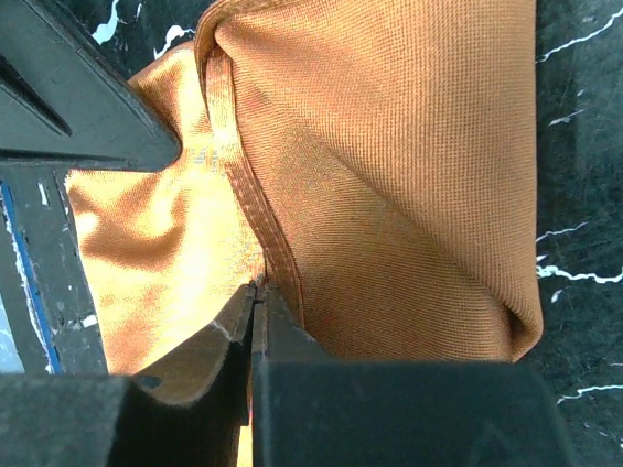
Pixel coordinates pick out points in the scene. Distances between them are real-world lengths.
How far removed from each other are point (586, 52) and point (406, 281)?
0.058 m

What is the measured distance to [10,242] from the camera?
286 mm

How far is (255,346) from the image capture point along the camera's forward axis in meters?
0.093

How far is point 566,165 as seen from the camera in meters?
0.100

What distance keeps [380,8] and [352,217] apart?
0.154ft

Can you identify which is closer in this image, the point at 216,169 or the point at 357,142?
the point at 357,142

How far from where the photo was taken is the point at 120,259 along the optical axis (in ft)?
0.592

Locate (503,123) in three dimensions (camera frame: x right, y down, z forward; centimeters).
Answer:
(3.7, -2.1, 9.5)

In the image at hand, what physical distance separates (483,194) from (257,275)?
7.6 cm

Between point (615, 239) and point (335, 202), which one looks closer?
point (615, 239)

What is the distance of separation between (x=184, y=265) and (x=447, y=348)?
3.80 inches

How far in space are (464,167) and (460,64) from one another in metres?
0.020

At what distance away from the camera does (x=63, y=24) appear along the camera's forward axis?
0.400 ft

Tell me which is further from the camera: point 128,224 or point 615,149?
point 128,224

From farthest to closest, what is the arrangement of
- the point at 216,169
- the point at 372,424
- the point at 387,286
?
the point at 216,169 → the point at 387,286 → the point at 372,424

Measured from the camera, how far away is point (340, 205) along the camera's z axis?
0.393 ft

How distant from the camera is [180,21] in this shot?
0.160 metres

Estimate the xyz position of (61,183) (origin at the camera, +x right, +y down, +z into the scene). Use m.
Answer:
(-0.127, -0.026, 0.234)

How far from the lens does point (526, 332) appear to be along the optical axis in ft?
0.346

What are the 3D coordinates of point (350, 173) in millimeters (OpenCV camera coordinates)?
(9, -14, 116)

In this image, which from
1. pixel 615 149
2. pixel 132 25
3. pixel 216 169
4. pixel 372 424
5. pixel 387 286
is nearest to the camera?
pixel 372 424

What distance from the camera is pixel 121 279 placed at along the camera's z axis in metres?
0.182

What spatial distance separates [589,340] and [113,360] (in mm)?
175
